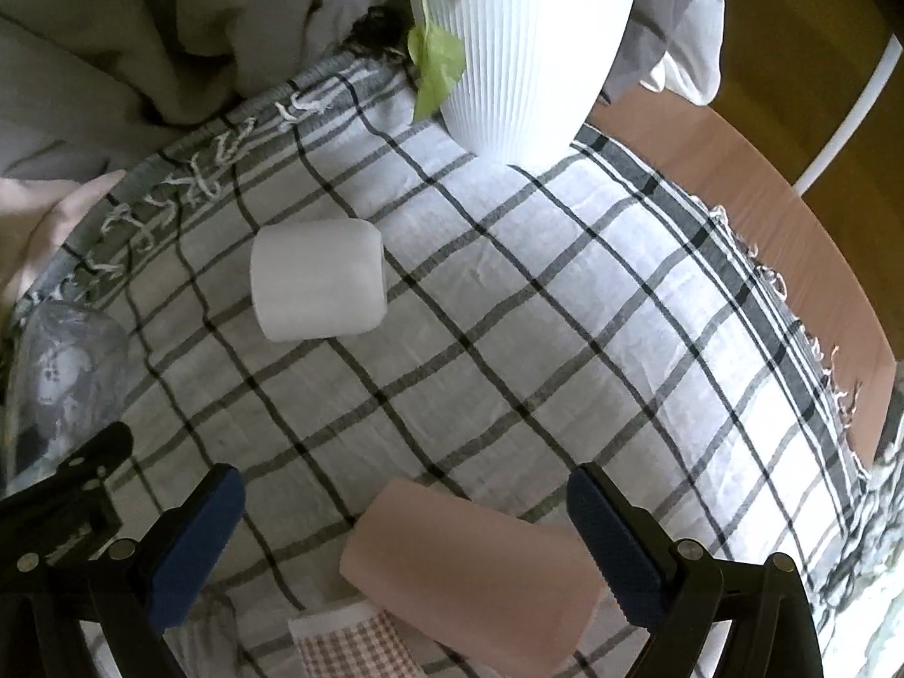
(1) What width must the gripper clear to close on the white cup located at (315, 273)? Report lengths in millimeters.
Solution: The white cup located at (315, 273): about 67 millimeters.
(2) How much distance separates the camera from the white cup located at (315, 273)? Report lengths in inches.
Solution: 7.3 inches.
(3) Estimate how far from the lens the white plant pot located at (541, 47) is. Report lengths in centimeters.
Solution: It's 15.0 centimeters away.
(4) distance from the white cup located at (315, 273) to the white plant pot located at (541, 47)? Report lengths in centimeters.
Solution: Somewhere around 17.2 centimeters.
